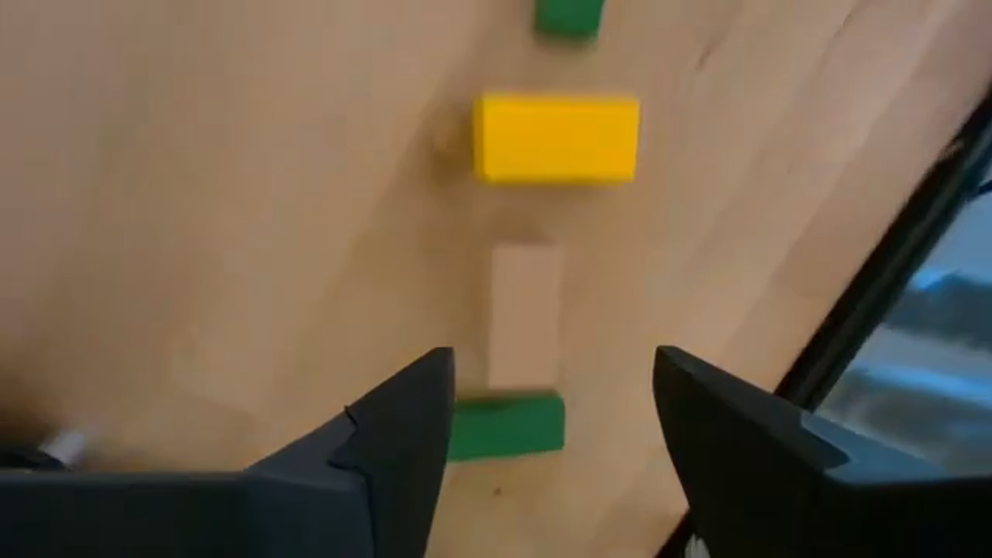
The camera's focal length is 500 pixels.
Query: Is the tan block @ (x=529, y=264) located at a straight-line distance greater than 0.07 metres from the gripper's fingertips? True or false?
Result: True
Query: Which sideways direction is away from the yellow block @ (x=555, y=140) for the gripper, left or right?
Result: Left
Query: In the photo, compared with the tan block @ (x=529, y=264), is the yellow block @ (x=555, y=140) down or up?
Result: Up
